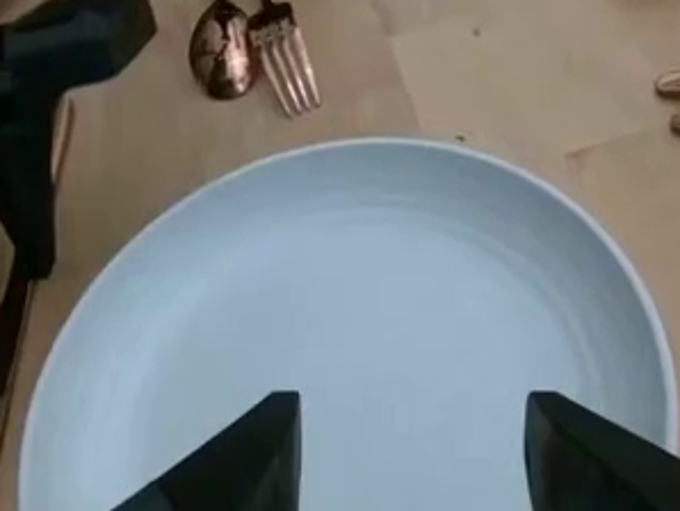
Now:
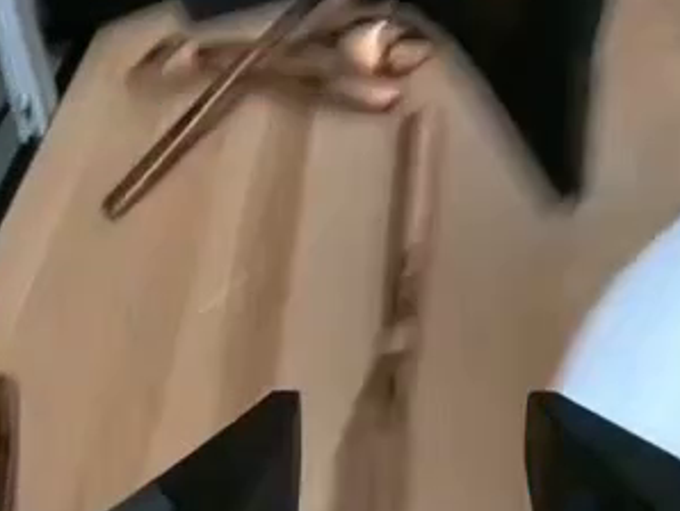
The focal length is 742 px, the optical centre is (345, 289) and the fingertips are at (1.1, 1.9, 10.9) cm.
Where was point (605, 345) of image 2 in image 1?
[91, 325]
